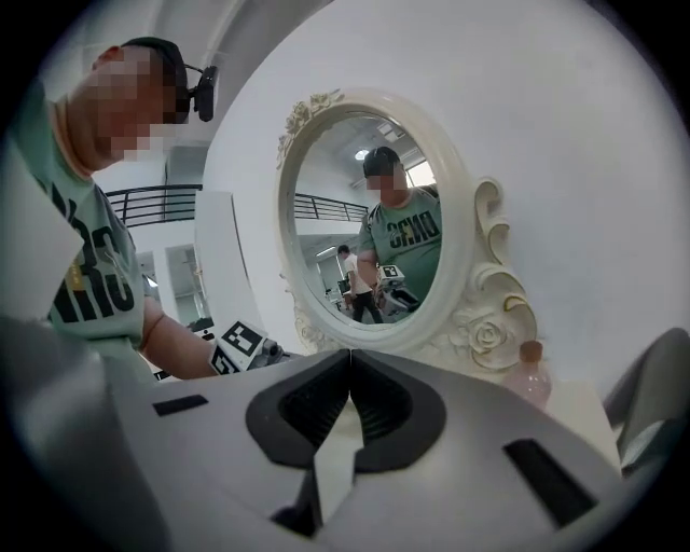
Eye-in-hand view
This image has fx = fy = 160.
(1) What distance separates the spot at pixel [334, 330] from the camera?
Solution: The scene depth at the spot at pixel [334, 330] is 17.2 inches.
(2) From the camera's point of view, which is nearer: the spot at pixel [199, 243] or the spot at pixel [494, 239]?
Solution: The nearer to the camera, of the spot at pixel [199, 243] and the spot at pixel [494, 239], is the spot at pixel [494, 239].
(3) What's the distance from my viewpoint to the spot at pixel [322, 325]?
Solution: The range from the camera to the spot at pixel [322, 325] is 18.3 inches.
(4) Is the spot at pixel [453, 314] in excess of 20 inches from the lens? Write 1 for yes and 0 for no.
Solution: 0
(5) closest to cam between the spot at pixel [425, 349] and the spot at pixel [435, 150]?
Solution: Measured from the camera, the closer of the spot at pixel [425, 349] and the spot at pixel [435, 150] is the spot at pixel [435, 150].
